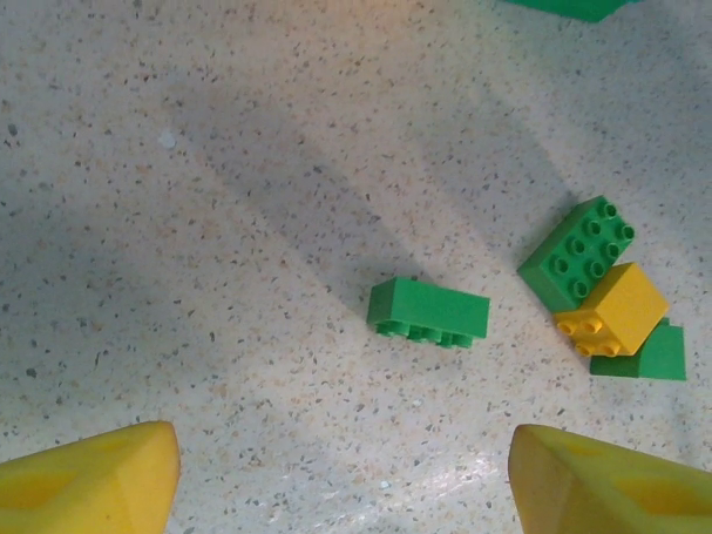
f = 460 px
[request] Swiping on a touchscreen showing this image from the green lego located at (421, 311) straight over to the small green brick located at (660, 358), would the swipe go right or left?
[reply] right
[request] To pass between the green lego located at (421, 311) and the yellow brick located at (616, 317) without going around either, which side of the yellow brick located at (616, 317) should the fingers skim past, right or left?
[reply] left
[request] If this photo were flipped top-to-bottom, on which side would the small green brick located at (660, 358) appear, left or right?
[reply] right
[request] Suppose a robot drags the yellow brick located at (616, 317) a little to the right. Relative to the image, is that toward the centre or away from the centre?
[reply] away from the centre
